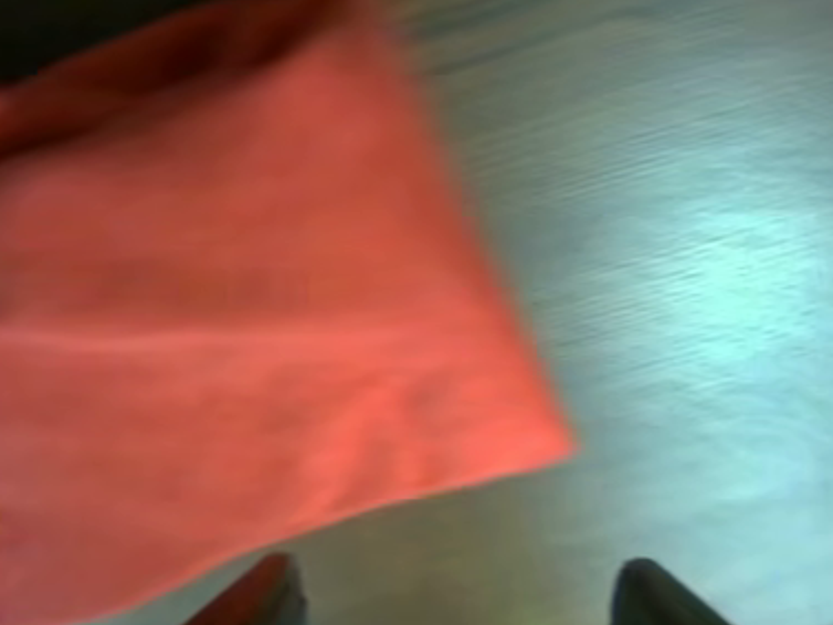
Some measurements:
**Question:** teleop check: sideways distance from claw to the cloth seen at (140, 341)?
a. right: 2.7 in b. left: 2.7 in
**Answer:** b

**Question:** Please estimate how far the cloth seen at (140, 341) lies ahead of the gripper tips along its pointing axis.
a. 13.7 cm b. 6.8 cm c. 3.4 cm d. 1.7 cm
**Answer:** b

